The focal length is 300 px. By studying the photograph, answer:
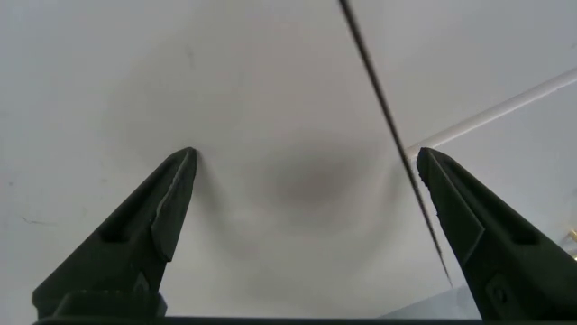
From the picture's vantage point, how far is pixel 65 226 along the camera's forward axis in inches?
5.35

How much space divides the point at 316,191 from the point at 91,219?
110mm

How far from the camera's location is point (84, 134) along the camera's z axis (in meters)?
0.112

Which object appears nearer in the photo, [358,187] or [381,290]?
[358,187]

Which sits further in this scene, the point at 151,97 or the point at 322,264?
the point at 322,264

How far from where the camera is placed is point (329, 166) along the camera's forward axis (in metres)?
0.150

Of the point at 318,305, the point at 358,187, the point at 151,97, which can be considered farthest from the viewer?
the point at 318,305

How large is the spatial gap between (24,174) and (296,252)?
0.146 metres

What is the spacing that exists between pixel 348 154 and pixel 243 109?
58 millimetres

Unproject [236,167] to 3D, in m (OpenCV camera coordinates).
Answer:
(-0.024, 0.002, 0.141)

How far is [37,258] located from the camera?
0.475 ft

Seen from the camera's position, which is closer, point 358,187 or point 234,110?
point 234,110

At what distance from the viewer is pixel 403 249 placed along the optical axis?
22.4cm

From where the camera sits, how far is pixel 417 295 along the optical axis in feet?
0.972

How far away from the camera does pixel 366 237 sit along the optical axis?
20.2 centimetres

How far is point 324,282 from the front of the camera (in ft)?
0.766

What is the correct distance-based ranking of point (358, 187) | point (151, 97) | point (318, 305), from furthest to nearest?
point (318, 305) → point (358, 187) → point (151, 97)

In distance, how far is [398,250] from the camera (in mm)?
224

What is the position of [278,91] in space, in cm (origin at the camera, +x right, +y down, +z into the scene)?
(-0.4, -2.8, 11.9)

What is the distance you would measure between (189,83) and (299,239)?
11.8cm

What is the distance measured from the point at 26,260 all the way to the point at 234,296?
0.415ft

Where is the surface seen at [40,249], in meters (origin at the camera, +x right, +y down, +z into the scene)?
(-0.118, 0.042, 0.141)

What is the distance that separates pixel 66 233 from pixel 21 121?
58 mm
